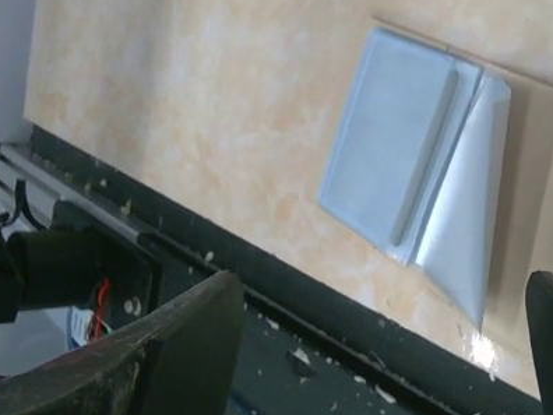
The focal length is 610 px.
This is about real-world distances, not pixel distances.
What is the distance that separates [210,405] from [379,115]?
0.631ft

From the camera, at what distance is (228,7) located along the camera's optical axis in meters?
0.409

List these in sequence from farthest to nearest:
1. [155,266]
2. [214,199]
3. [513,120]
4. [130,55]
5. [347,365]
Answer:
1. [130,55]
2. [155,266]
3. [214,199]
4. [347,365]
5. [513,120]

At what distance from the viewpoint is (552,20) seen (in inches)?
8.85

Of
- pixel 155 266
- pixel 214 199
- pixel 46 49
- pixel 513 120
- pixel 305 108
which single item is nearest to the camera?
pixel 513 120

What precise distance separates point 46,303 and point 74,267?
0.108ft

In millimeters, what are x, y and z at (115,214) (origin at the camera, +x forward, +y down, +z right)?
(548, 6, -132)

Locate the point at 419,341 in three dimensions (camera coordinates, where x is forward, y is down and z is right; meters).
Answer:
(0.284, 0.065, 0.069)

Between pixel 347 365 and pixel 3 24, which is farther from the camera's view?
pixel 3 24

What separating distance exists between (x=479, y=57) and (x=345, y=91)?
0.085 m

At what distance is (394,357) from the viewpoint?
0.299m

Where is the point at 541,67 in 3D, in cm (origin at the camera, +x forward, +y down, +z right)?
(22.9, -5.7, 10.7)

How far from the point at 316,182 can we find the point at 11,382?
26.1 cm

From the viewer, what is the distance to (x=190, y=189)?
442mm

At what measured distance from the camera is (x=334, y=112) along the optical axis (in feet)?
1.072

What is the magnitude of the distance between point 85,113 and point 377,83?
370 millimetres

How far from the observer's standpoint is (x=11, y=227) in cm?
72.6

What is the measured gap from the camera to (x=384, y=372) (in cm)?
30.6

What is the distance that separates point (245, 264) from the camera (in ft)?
1.322

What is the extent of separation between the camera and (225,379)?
136 mm

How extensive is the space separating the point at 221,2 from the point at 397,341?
0.254 meters

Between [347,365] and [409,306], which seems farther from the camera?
[347,365]

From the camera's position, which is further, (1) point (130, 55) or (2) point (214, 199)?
(1) point (130, 55)
